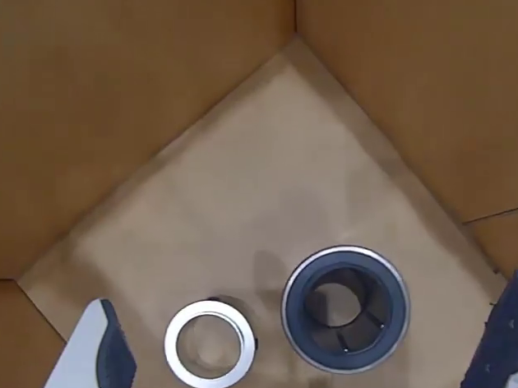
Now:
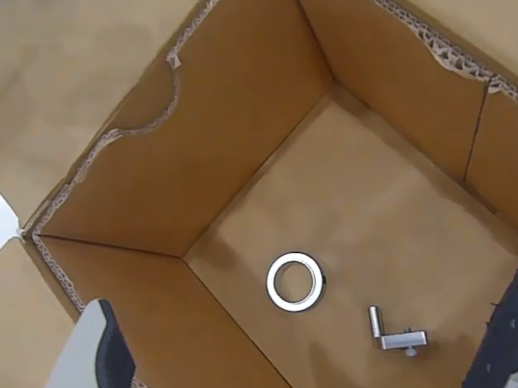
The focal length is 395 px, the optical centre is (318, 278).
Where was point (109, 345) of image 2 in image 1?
on the gripper
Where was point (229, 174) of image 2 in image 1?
[107, 161]
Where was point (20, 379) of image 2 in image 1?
out of view
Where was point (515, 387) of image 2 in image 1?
on the gripper
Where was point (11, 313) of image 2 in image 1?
out of view
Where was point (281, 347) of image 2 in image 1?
out of view
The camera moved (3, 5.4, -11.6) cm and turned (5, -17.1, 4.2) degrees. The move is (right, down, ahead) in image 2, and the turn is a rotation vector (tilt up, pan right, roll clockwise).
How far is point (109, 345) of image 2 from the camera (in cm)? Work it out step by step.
In image 1: it moves with the camera, so can't triangulate
Depth by eye ~ 9.8 cm
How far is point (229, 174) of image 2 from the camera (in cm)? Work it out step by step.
In image 1: (107, 161)
Lens distortion: small
Corrected for the turn = (107, 161) rotated by (-5, 17.1, -4.2) degrees = (238, 217)
Disparity in y = 217 - 174 = 43 px
Pixels from centre = 217 - 278 = -61 px
Depth = (focal length * move down - pixels from centre * move ahead) / disparity = (395 * 5.4 - (-61) * (-11.6)) / 43 = (2133 - 707.6) / 43 = 1425.4 / 43 = 33.1 cm
